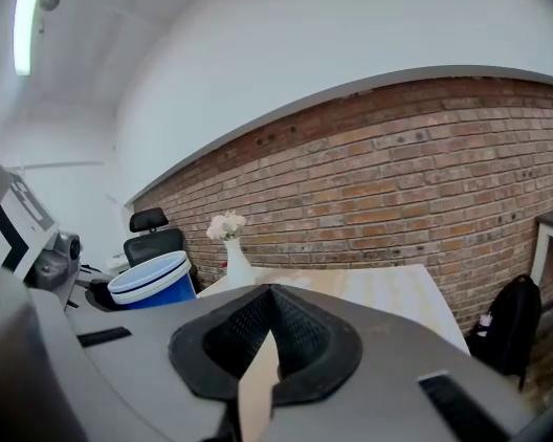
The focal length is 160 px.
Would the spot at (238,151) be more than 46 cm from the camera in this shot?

yes

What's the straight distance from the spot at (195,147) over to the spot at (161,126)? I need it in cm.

52.4 cm

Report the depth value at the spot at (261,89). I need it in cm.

56.4 cm

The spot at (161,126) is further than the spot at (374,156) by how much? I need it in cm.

36.7 cm

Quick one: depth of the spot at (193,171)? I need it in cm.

106.0 cm

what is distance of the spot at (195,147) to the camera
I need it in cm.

81.2 cm

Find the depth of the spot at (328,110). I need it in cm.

59.8 cm

